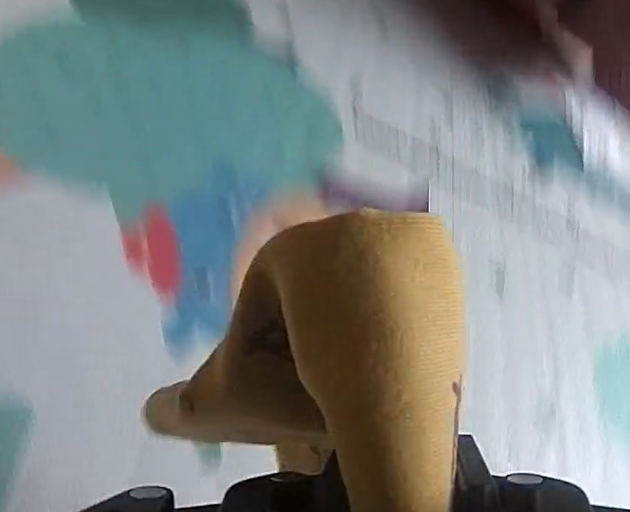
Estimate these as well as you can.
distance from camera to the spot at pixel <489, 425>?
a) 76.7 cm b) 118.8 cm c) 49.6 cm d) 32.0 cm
c
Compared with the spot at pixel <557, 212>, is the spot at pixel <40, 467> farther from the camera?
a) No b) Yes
a
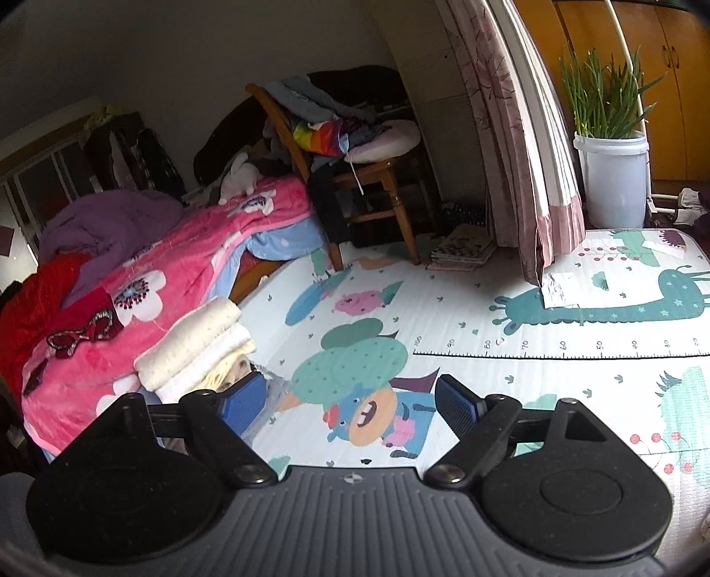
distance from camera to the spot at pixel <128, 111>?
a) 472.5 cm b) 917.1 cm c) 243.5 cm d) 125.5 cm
c
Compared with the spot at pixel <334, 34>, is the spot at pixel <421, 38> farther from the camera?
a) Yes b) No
b
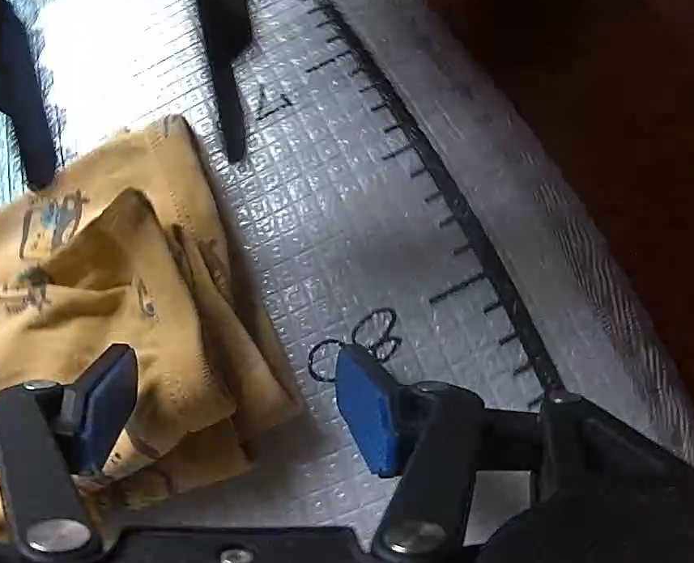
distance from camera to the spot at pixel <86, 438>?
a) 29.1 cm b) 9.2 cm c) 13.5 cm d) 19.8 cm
b
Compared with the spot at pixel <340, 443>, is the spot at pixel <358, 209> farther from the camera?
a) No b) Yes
b
